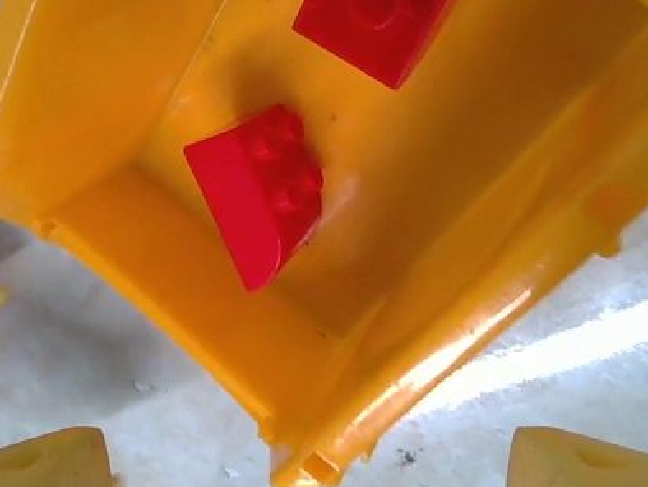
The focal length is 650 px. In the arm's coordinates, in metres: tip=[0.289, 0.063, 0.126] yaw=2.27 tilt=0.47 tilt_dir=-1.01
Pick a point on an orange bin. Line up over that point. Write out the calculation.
Orange bin: at (602, 46)
Spot straight below the gripper: (415, 300)
Error right in the picture ≈ 0.026 m
Error up in the picture ≈ 0.046 m
Picture right, in the arm's axes = (cos(yaw), sin(yaw)) = (cos(2.27), sin(2.27)) = (-0.644, 0.765)
Picture up, in the arm's axes = (-sin(yaw), cos(yaw)) = (-0.765, -0.644)
Move = error right × picture right + error up × picture up = 0.026 × (-0.644, 0.765) + 0.046 × (-0.765, -0.644) = (-0.052, -0.010) m
Target = tip + move = (0.289, 0.063) + (-0.052, -0.010) = (0.237, 0.053) m
Length of the move = √((-0.052)² + (-0.010)²) = 0.053 m
Lined up before moving (within 0.02 m)? 0.053 ≥ 0.02, so no
